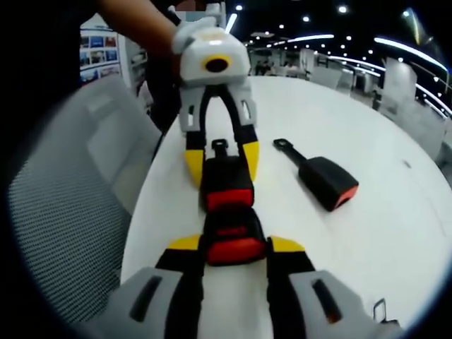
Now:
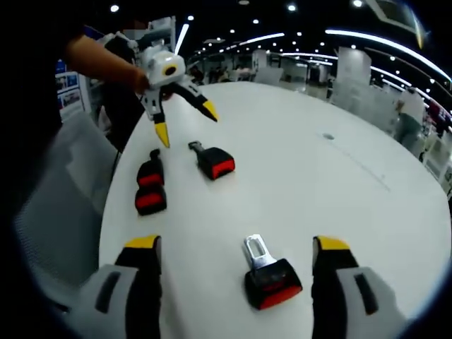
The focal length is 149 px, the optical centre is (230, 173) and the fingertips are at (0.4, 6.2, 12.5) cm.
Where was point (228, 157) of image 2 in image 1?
[353, 181]
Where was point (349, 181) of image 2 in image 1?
out of view
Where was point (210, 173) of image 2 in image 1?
[332, 200]
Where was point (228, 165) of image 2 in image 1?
[352, 193]
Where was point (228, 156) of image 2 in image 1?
[353, 179]
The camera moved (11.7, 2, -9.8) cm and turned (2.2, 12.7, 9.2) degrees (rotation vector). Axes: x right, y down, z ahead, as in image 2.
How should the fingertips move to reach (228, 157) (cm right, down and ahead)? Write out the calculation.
In image 1: (353, 181)
Lens distortion: too large to triangulate
Depth ≈ 25.8 cm
Right of the camera = (x - centre x) * depth / focal length = (228 - 230) * 25.8 / 149 = -0.3 cm
Down from the camera = (y - centre y) * depth / focal length = (157 - 173) * 25.8 / 149 = -2.8 cm
Offset = (right, down, depth) - fingertips = (-0.3, -2.8, 25.8) - (0.4, 6.2, 12.5) = (-0.7, -9.0, 13.3) cm
If I closed now, would that point be between the fingertips? no
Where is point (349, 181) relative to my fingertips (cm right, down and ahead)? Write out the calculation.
In image 1: out of view, so can't triangulate
Depth ≈ 23.6 cm
Right of the camera ≈ 24.4 cm
Down from the camera ≈ 1.7 cm
Offset = (right, down, depth) - fingertips = (24.4, 1.7, 23.6) - (0.4, 6.2, 12.5) = (24.0, -4.5, 11.1) cm
If I closed now, would that point be between the fingertips? no
